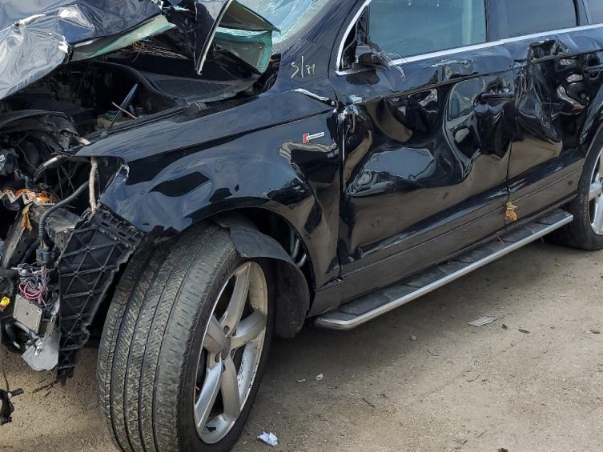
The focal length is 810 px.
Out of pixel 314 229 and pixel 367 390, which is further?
pixel 367 390

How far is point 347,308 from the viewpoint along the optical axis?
11.4 feet

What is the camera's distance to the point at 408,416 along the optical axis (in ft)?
11.2

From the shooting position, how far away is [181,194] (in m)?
2.56

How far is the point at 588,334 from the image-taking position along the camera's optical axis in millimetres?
4331

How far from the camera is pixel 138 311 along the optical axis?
262cm

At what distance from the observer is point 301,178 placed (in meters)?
2.97

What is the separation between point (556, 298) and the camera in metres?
4.77

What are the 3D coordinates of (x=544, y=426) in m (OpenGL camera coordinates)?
(0.98, -0.81, -3.42)

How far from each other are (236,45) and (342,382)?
1.59 m

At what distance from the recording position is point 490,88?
3955mm

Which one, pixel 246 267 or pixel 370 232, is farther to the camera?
pixel 370 232

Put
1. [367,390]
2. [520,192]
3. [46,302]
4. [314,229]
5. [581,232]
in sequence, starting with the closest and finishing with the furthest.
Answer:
[46,302] < [314,229] < [367,390] < [520,192] < [581,232]

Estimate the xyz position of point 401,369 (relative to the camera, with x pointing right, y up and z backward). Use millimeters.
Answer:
(456, -658, -3825)

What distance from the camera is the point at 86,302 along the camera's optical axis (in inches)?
99.5

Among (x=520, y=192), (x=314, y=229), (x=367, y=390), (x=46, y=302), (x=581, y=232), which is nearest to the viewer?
(x=46, y=302)

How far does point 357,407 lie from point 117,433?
114 cm

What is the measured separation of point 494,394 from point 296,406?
34.9 inches

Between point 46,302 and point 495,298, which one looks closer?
point 46,302

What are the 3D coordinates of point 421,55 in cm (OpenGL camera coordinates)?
(53, 75, -363)

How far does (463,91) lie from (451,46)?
0.74 feet

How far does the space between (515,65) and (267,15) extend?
1.42 meters

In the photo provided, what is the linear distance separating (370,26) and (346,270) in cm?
102
